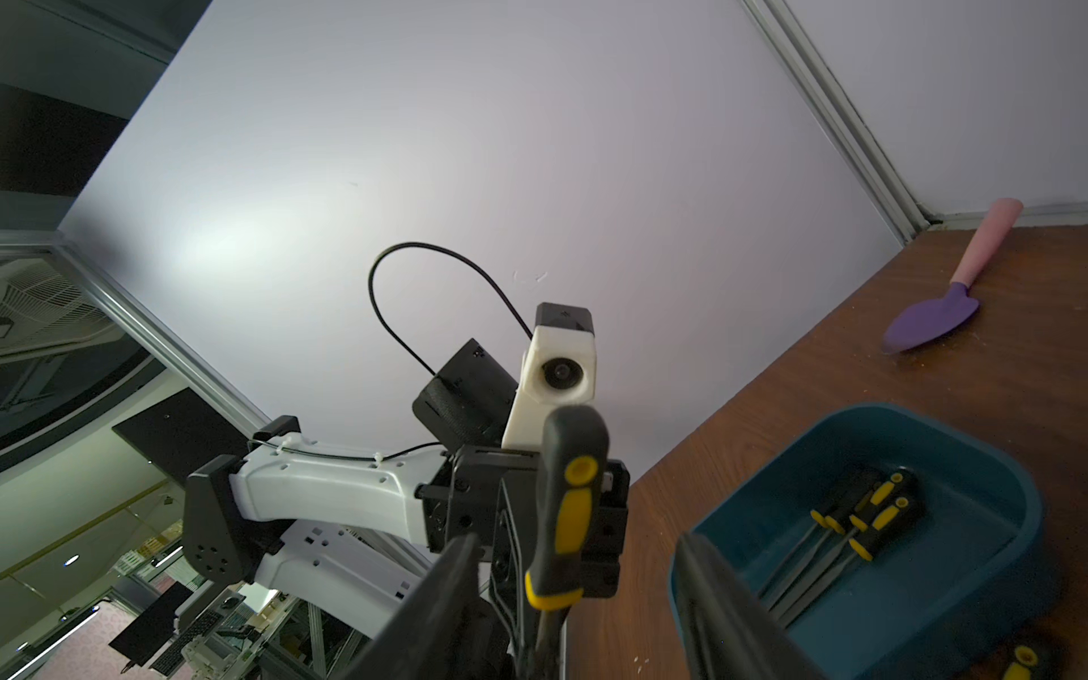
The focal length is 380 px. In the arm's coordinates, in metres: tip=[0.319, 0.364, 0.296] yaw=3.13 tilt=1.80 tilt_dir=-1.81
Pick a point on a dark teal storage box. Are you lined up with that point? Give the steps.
Dark teal storage box: pixel (991, 586)
Spot straight below the gripper: (577, 563)
Error right in the picture ≈ 0.106 m
Error up in the picture ≈ 0.103 m (measured in the arm's xy plane; from this camera angle, the point appears below the landing spot)
Picture right, in the arm's axes = (cos(yaw), sin(yaw)) = (cos(3.13), sin(3.13)) = (-1.000, 0.012)
Picture up, in the arm's axes = (-sin(yaw), cos(yaw)) = (-0.012, -1.000)
Move = error right × picture right + error up × picture up = 0.106 × (-1.000, 0.012) + 0.103 × (-0.012, -1.000) = (-0.107, -0.102) m
New position = tip + move = (0.319, 0.364) + (-0.107, -0.102) = (0.212, 0.262) m
Length of the move = √((-0.107)² + (-0.102)²) = 0.148 m
Lined up (within 0.02 m)? 0.148 ≥ 0.02, so no
